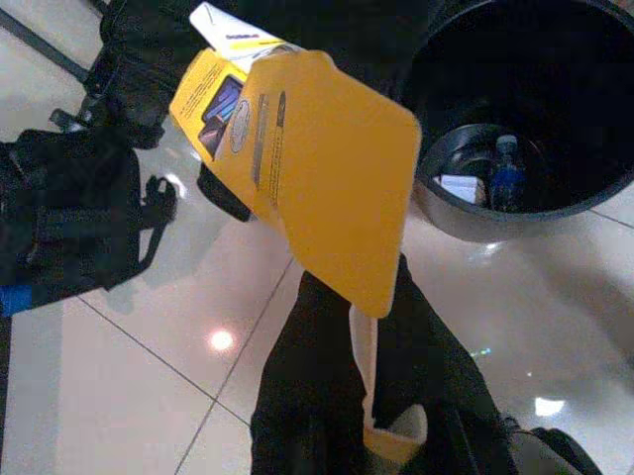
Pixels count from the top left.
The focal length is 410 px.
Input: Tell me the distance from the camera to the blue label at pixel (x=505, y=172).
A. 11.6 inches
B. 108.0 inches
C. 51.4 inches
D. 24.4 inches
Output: D. 24.4 inches
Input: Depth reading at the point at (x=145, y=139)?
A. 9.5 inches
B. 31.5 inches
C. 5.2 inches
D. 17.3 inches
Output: B. 31.5 inches
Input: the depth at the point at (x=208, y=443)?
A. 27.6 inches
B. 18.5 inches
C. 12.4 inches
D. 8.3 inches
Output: A. 27.6 inches
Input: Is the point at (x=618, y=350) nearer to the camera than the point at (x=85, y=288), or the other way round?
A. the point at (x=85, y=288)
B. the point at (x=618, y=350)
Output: B. the point at (x=618, y=350)
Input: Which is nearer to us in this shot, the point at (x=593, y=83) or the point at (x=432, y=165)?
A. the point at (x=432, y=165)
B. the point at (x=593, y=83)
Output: B. the point at (x=593, y=83)
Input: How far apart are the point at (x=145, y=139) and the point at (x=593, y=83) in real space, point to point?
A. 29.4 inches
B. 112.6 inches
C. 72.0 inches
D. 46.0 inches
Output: A. 29.4 inches
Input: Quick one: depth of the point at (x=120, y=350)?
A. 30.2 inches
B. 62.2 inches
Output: A. 30.2 inches
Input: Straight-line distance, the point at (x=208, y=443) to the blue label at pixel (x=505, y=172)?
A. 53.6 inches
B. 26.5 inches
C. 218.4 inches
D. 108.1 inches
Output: B. 26.5 inches
